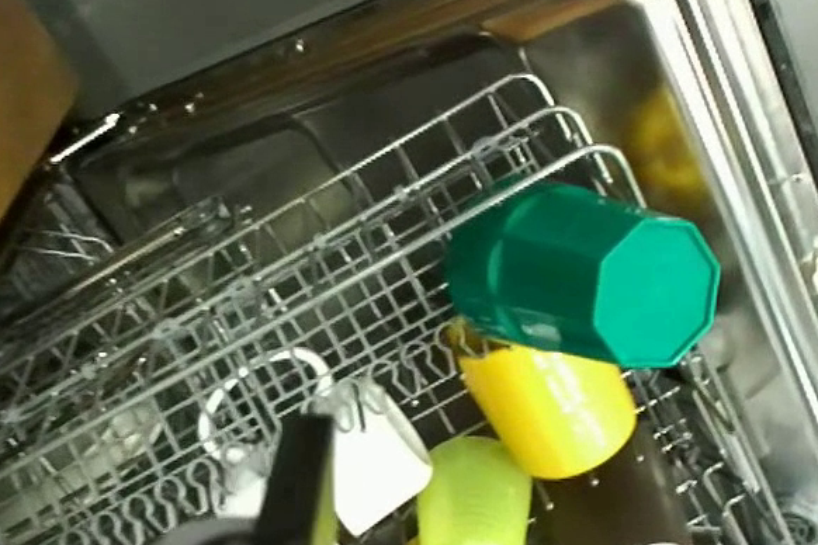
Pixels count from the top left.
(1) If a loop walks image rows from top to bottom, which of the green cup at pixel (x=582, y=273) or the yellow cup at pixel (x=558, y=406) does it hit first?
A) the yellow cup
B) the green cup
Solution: B)
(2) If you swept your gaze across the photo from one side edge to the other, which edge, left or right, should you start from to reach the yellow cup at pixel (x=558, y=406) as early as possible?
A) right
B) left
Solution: A)
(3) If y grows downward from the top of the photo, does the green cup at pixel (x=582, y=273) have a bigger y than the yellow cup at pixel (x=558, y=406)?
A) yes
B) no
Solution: B)
